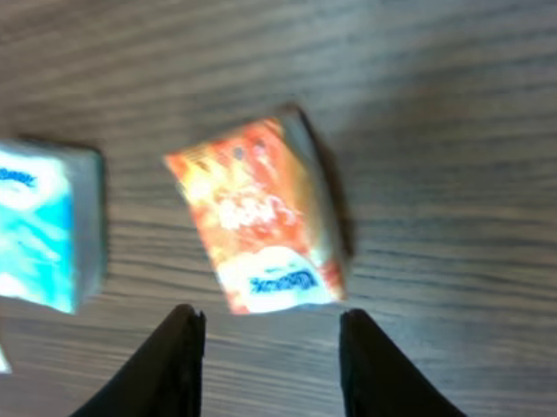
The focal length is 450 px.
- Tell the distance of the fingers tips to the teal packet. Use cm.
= 14.6
